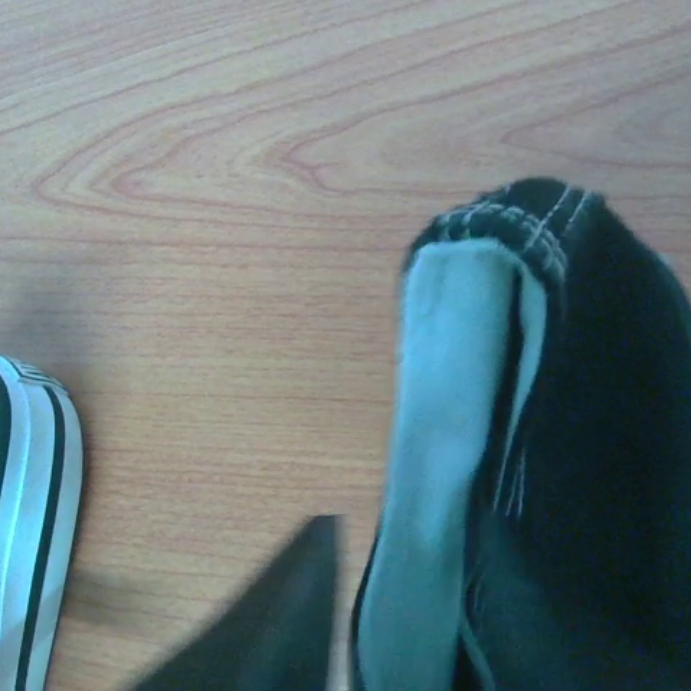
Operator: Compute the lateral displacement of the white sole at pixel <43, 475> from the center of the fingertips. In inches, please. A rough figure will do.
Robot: 4 inches left
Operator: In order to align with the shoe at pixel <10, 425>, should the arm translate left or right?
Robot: Left
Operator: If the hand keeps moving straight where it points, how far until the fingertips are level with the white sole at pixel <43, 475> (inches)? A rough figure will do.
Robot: ~2 inches
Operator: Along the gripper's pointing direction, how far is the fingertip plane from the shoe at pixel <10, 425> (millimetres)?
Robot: ~56 millimetres
